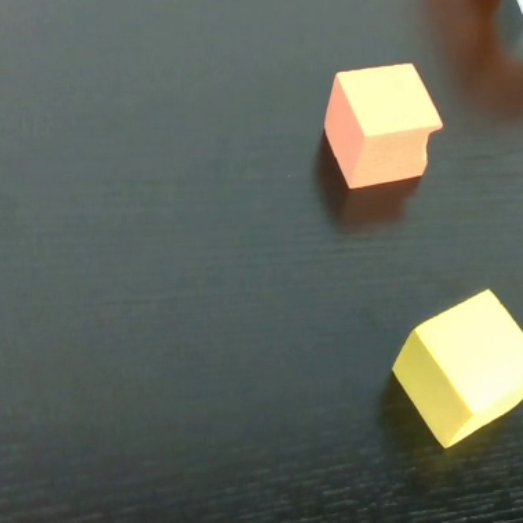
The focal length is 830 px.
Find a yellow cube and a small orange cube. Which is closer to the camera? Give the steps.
Yellow cube: pixel (468, 363), depth ≈ 29.3 cm
Small orange cube: pixel (381, 117), depth ≈ 35.3 cm
Depths: 29.3 < 35.3
Answer: yellow cube
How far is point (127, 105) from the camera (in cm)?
37.8
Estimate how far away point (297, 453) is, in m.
0.300
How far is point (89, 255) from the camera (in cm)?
32.9
